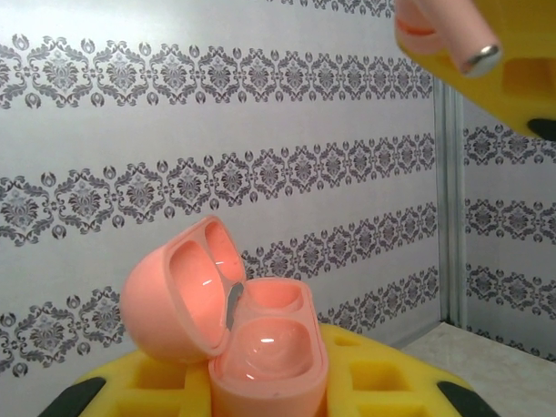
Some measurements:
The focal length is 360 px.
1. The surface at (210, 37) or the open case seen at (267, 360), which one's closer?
The open case seen at (267, 360).
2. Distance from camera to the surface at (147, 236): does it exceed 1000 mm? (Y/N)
N.
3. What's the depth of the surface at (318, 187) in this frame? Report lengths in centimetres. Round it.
56 cm.
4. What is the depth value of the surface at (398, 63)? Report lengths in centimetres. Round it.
64 cm.
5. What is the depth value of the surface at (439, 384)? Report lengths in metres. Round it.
0.06 m.
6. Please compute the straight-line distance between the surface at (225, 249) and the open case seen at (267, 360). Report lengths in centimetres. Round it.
4 cm.
